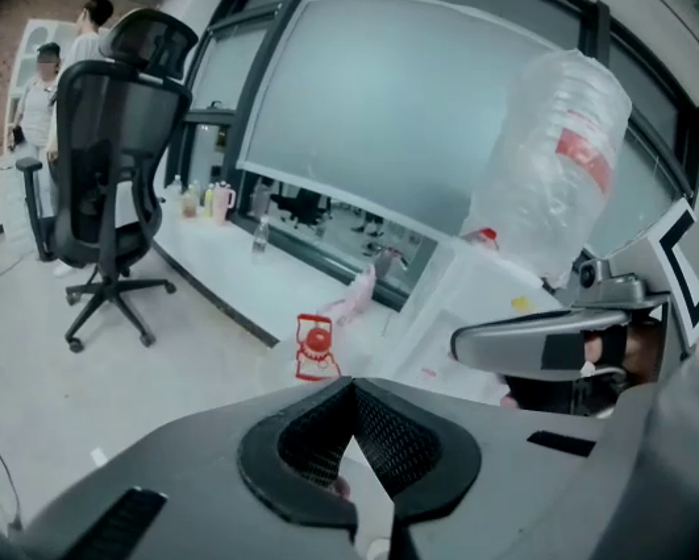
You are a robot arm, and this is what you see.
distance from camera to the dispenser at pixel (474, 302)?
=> Looks like 29.9 centimeters.
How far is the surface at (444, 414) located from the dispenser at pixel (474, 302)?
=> Around 29.2 centimeters.
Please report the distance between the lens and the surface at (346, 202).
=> Close to 95.3 centimeters.
